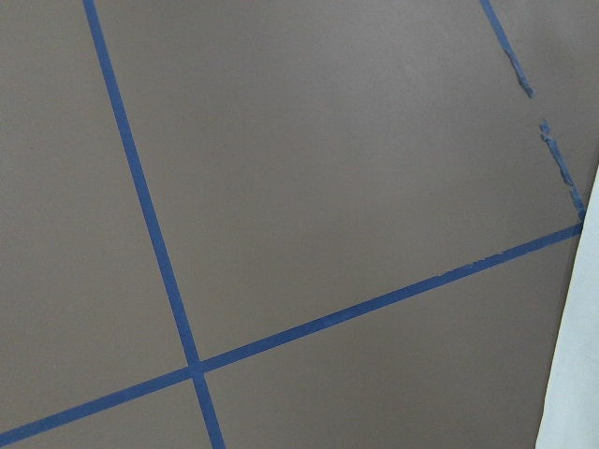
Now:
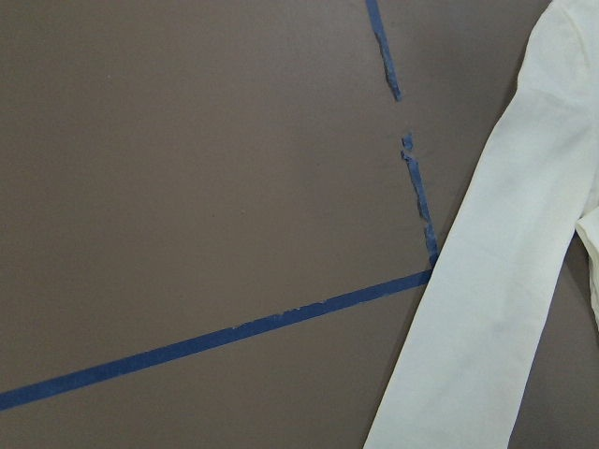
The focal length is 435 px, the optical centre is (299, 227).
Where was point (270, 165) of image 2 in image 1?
[445, 157]
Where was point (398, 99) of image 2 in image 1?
[531, 96]
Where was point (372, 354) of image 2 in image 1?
[546, 290]
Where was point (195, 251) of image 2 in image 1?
[405, 223]
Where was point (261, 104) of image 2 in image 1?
[432, 116]
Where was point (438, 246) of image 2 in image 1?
[584, 204]
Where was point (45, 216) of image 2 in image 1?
[309, 209]
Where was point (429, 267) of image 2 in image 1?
[579, 221]
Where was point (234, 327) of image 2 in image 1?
[440, 275]
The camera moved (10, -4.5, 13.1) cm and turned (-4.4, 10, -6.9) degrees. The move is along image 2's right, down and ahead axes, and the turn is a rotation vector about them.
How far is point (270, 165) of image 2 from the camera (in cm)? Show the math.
In image 1: (445, 157)
Lens distortion: small
Without the rotation = (445, 157) rotated by (4.4, -10, 6.9) degrees = (375, 139)
Parallax in x = 375 - 270 = 105 px
Pixels from centre = 375 - 299 = 76 px
Depth = (focal length × move right - pixels from centre × move ahead) / parallax = (435 × 10 - 76 × 13.1) / 105 = (4350 - 995.6) / 105 = 3354.4 / 105 = 31.9 cm
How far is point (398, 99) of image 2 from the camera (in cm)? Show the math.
In image 1: (531, 96)
Lens distortion: small
Without the rotation = (531, 96) rotated by (4.4, -10, 6.9) degrees = (460, 93)
Parallax in x = 460 - 398 = 62 px
Pixels from centre = 460 - 299 = 161 px
Depth = (focal length × move right - pixels from centre × move ahead) / parallax = (435 × 10 - 161 × 13.1) / 62 = (4350 - 2109.1) / 62 = 2240.9 / 62 = 36.1 cm
